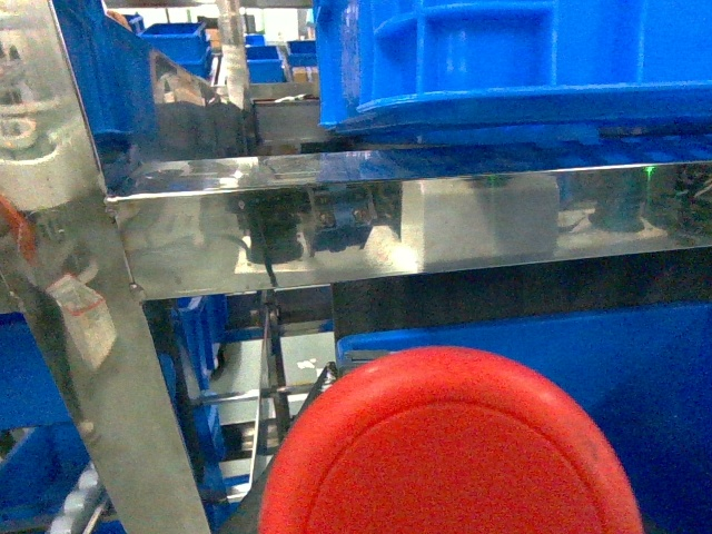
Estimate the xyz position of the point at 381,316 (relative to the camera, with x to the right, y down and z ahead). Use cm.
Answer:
(1.8, 4.6, 50.7)

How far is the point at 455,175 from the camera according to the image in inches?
5.61

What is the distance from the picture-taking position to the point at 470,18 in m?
0.120

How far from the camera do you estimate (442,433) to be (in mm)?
67

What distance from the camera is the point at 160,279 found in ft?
0.473

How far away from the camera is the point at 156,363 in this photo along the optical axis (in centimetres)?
15.7

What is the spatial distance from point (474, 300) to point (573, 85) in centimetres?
40.5

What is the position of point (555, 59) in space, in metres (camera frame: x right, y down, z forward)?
(0.053, -0.061, 0.125)

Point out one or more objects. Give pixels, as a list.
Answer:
- steel shelf rail [335,223]
- red button [451,446]

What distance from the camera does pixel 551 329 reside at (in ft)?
1.723

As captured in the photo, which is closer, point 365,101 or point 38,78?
point 38,78

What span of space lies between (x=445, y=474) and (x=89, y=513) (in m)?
0.614

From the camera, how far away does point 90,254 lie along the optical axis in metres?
0.135

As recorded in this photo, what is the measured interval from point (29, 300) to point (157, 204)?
0.169 feet

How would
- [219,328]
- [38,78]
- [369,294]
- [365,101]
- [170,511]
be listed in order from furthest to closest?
[219,328] → [369,294] → [170,511] → [365,101] → [38,78]

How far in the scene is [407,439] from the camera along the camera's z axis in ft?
0.219

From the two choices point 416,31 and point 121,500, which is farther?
point 121,500
